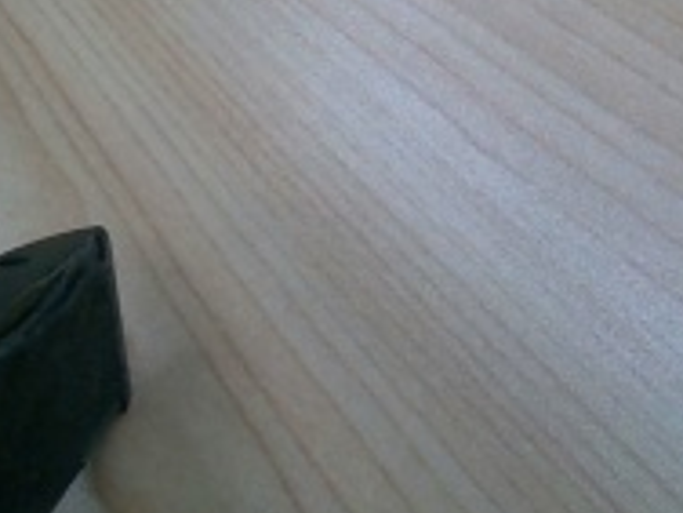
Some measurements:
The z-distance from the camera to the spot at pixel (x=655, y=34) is 0.113 metres.
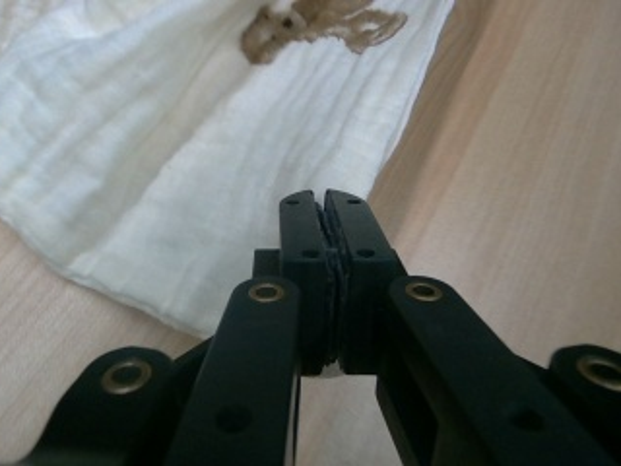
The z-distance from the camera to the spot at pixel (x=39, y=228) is 0.131 metres.
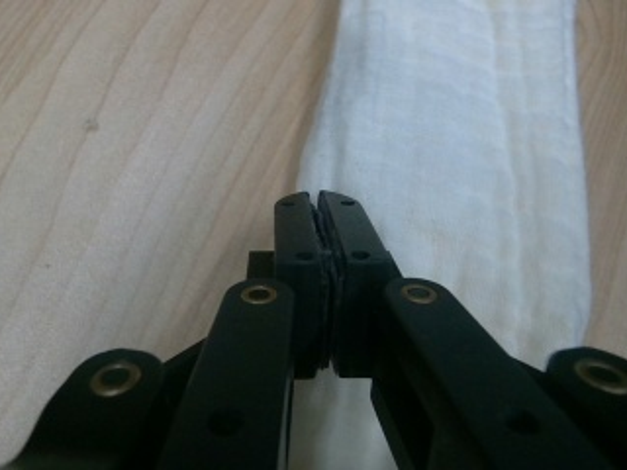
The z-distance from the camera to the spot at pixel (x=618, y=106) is 0.145 metres.
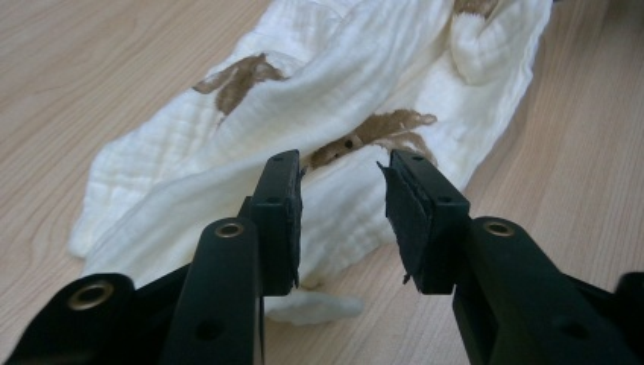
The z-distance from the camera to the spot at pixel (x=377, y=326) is 0.145 metres.
